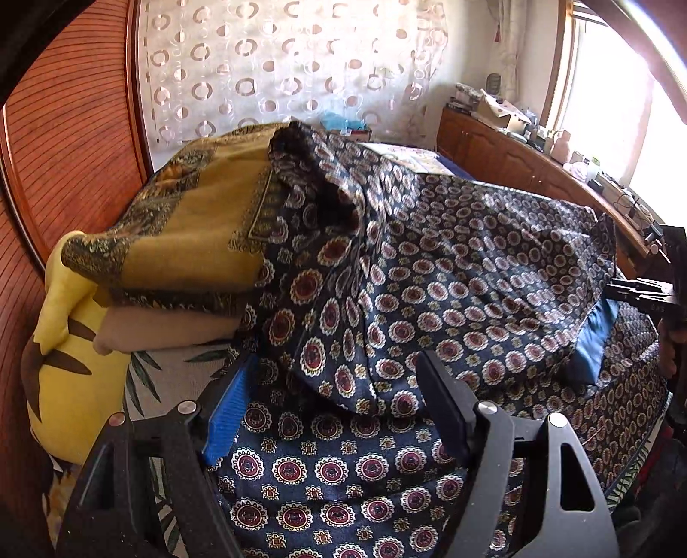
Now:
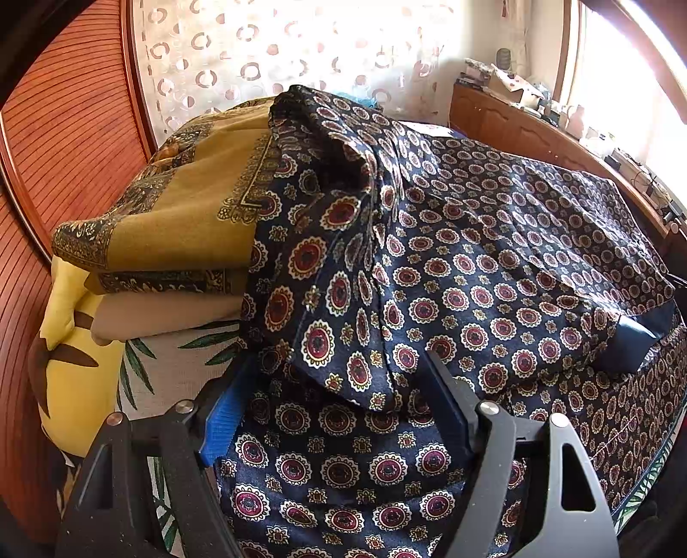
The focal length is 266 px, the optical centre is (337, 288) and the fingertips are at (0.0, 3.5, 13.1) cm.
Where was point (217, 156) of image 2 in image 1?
[221, 186]
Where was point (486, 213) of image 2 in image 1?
[459, 242]
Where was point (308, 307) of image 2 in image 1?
[307, 327]
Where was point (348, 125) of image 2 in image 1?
[341, 165]
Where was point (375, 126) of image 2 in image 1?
[365, 163]
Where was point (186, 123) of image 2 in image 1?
[188, 144]
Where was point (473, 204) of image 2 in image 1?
[448, 234]
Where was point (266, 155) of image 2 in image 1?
[267, 190]
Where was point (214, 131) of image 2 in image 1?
[216, 158]
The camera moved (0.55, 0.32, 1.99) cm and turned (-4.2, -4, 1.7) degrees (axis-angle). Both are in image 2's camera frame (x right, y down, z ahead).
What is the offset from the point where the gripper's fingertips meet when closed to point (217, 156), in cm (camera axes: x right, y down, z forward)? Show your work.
Match in image 1: (221, 186)
Lens distortion: too large to triangulate
Depth by eye: about 14.4 cm
Right of the camera: about -7.7 cm
Down from the camera: about -8.5 cm
Offset = (right, down, depth) - fingertips = (-7.7, -8.5, 14.4) - (0.0, 3.5, 13.1) = (-7.7, -12.0, 1.3) cm
Would the fingertips close on that exact spot? no
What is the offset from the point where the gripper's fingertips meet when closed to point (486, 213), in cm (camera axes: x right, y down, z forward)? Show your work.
Match in image 1: (459, 242)
Lens distortion: too large to triangulate
Depth by eye: about 18.2 cm
Right of the camera: about 11.9 cm
Down from the camera: about -6.0 cm
Offset = (right, down, depth) - fingertips = (11.9, -6.0, 18.2) - (0.0, 3.5, 13.1) = (11.9, -9.5, 5.1) cm
Would the fingertips close on that exact spot? no
